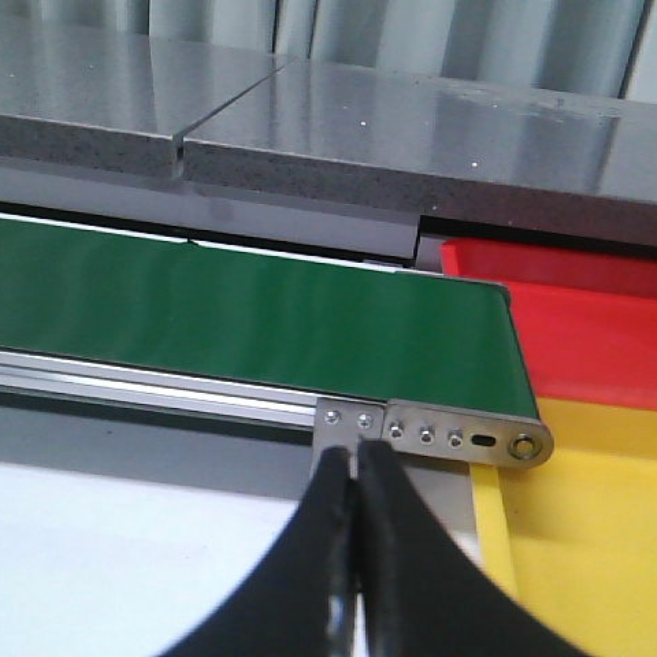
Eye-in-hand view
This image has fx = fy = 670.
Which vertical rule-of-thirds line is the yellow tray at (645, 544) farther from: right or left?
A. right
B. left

B

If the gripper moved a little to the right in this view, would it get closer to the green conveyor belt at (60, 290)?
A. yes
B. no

B

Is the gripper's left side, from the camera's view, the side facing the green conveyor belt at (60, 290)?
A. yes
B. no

A

